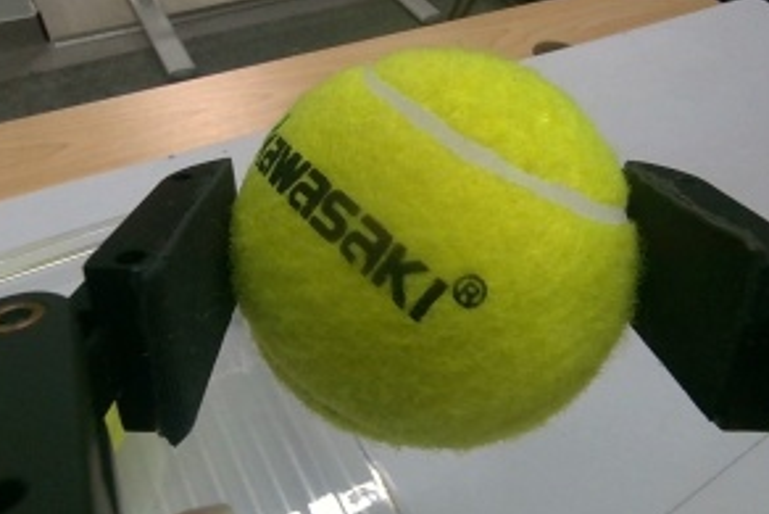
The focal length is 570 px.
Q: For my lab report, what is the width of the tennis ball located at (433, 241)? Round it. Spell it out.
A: Seven centimetres
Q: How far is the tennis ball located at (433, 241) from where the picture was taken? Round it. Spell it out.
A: Eight centimetres
